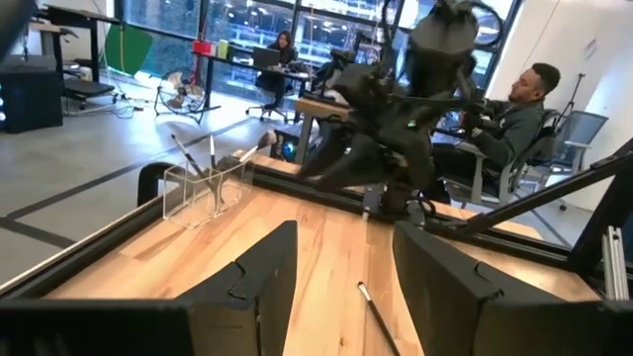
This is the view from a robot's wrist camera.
**What's the approach distance from the fingertips to the thin dark-handled makeup brush at x=361, y=285? In centimeters, please. Number only.**
26.5

**How far is the thin dark-handled makeup brush at x=361, y=285 laterally from where the fingertips are? In centimeters, please.**
right by 4.7

